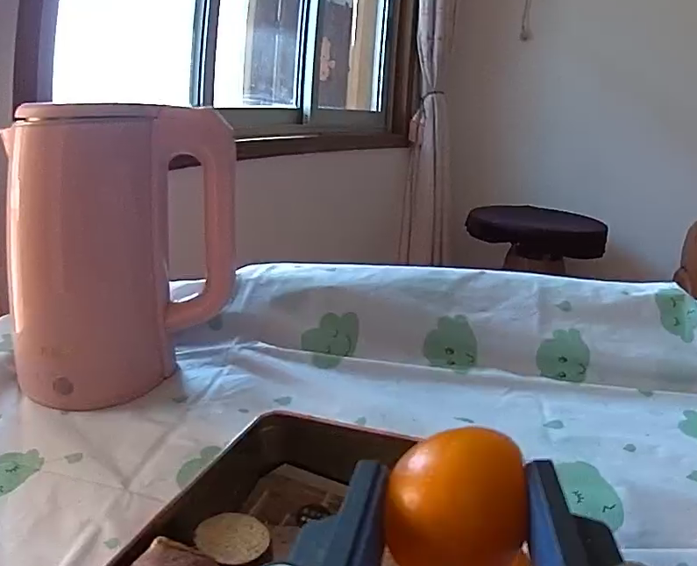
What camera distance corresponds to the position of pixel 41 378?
0.35m

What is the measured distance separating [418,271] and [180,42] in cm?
122.1

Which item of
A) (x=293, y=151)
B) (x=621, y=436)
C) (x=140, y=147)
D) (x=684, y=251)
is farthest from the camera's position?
(x=684, y=251)

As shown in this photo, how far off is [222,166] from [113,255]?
0.10 m

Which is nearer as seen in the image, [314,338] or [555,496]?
[555,496]

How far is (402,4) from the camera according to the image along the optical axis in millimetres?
2191

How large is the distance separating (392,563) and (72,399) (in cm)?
26.1

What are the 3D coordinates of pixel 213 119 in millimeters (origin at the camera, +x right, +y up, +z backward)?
(-100, 117, -367)

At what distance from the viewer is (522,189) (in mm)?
2479

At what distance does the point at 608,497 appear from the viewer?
25.4 centimetres

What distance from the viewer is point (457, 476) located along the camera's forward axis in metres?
0.10

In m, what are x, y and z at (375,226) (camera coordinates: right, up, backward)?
(0.112, 0.240, -2.272)

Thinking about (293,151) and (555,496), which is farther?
(293,151)

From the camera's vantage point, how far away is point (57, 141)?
315mm

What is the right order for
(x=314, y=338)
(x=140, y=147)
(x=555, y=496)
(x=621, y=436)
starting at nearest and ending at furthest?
(x=555, y=496) → (x=621, y=436) → (x=140, y=147) → (x=314, y=338)

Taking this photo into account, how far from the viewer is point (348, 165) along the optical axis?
201.0cm

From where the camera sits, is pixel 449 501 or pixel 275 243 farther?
pixel 275 243

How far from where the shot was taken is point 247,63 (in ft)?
5.30

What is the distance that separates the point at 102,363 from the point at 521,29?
2.53 m

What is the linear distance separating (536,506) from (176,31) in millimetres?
1527

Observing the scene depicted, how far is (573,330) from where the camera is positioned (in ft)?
1.34

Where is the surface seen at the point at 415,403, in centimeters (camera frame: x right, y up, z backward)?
(4.5, -8.2, -35.9)

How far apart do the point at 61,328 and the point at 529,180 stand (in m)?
2.42
